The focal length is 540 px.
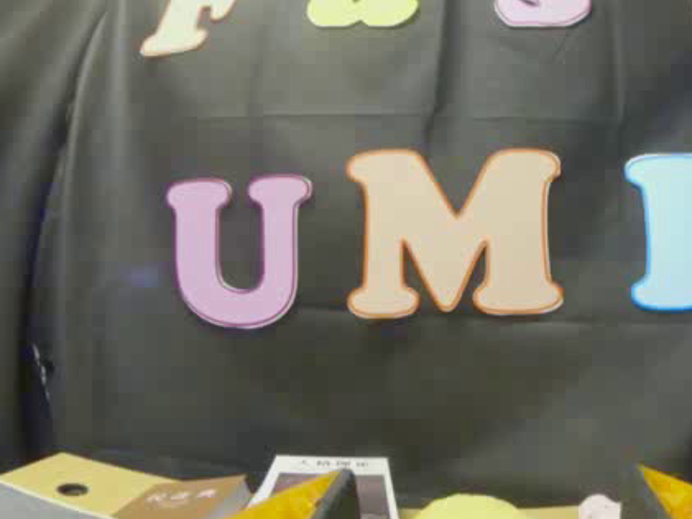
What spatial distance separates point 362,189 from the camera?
0.986 m

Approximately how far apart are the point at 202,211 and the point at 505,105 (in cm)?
64.1

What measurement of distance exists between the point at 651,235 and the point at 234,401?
869 mm

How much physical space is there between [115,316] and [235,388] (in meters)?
0.338

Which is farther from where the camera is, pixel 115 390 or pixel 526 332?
pixel 115 390

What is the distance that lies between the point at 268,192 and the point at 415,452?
2.039 ft

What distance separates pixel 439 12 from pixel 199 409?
1.034 metres

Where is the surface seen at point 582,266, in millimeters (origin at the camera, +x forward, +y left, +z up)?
(864, -405, -14)

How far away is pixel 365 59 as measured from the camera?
101.3 centimetres

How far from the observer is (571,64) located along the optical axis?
0.892 meters

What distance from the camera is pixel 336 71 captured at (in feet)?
3.376

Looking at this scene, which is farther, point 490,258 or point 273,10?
point 273,10

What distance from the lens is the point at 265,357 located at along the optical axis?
1.023 m

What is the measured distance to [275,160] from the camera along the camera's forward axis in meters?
1.047

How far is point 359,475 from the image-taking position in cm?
65.4

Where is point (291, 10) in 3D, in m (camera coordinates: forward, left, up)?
(1.076, 0.155, 0.619)

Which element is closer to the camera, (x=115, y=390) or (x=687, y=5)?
(x=687, y=5)

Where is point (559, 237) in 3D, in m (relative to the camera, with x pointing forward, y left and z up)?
(0.880, -0.367, 0.046)

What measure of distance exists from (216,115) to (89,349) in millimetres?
641

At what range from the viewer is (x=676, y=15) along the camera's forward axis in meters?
0.830

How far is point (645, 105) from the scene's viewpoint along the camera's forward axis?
846 millimetres
